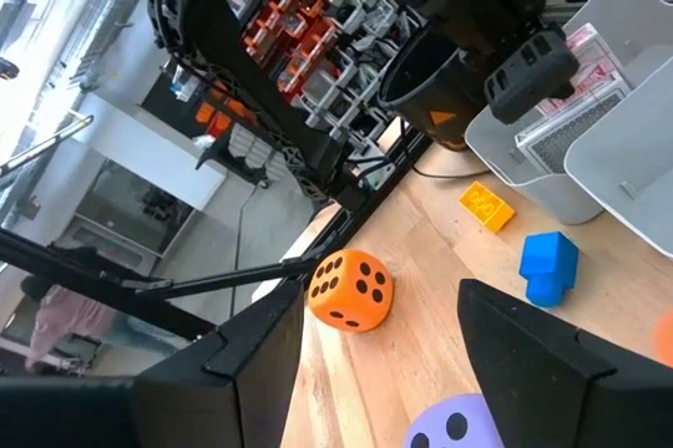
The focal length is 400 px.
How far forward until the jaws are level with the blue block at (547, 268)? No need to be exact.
Roughly 19cm.
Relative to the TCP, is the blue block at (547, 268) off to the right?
Yes.
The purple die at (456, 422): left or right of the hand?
Right.
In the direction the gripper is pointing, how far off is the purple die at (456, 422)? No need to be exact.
Roughly 10cm.
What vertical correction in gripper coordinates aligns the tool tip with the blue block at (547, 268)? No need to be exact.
9cm down.
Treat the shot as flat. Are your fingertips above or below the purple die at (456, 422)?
Above.
